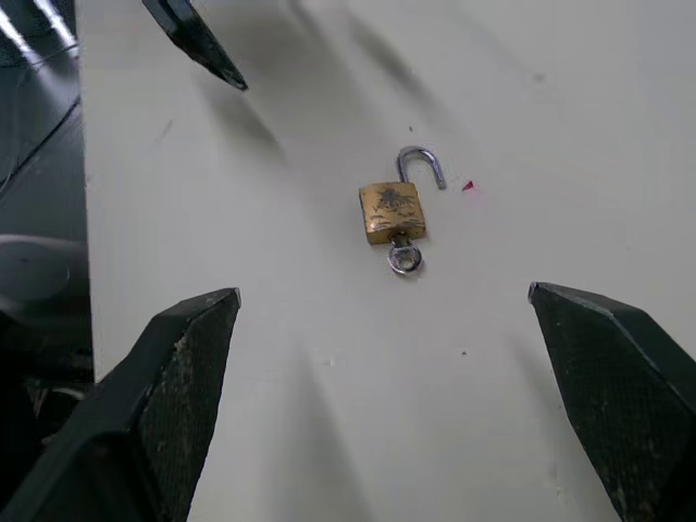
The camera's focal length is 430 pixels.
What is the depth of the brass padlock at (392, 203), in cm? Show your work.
Actual size ≈ 2.7 cm
Edges: (360, 193), (423, 214)
Size in pixels = √((423 − 360)² + (214 − 193)²) = 66 px
Depth = focal length × actual size / size in pixels = 430 × 2.7 / 66 = 17.6 cm
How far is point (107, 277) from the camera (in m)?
0.174
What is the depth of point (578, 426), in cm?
8.3
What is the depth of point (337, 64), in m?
0.229
